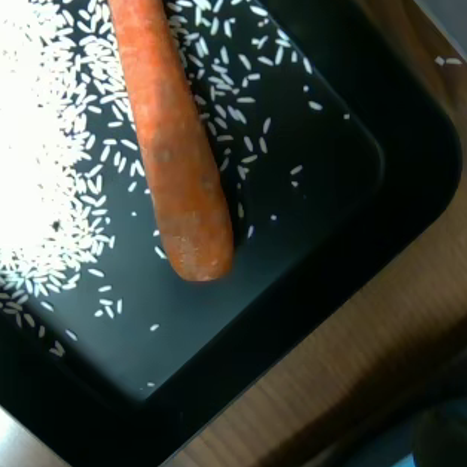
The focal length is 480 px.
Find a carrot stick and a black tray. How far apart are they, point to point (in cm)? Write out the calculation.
Carrot stick: pixel (192, 217), depth: about 18.1 cm
Black tray: pixel (116, 421), depth: about 21.9 cm
Offset in the image plane: about 9.5 cm
Depth offset = 21.9 - 18.1 = 3.8 cm
Distance = sqrt(offset in the image plane^2 + depth offset^2) = sqrt(9.5^2 + 3.8^2) = 10.2 cm
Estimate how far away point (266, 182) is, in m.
0.20
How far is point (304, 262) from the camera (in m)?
0.21
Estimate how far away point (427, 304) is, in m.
0.22
